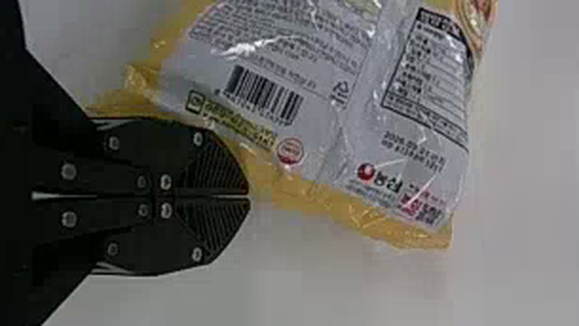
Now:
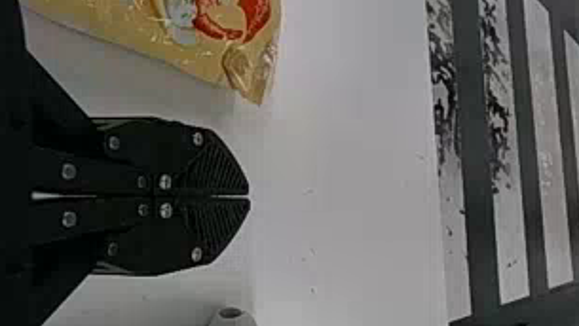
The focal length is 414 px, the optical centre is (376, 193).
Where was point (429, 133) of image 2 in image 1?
out of view
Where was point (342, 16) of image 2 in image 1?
[535, 60]
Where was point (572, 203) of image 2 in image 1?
out of view
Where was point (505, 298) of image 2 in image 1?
out of view
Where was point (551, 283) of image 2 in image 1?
out of view
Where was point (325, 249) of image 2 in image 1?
out of view
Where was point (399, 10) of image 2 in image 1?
out of view
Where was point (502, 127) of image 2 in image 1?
out of view
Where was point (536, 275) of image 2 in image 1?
out of view
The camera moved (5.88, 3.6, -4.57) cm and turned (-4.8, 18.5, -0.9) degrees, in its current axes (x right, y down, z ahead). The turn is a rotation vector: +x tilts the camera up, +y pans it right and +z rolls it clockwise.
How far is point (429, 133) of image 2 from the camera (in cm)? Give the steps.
In image 1: out of view, so can't triangulate
Depth ≈ 53.7 cm
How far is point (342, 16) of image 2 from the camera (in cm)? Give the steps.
In image 1: (535, 60)
Lens distortion: small
Without the rotation = (535, 60) rotated by (4.8, -18.5, 0.9) degrees = (399, 32)
Parallax in x = 399 − 342 = 57 px
Pixels from centre = 399 − 376 = 23 px
Depth = (focal length × move right − pixels from centre × move ahead) / parallax = (414 × 5.88 − 23 × (-4.57)) / 57 = (2434.32 − (-105.11)) / 57 = 2539.43 / 57 = 44.6 cm
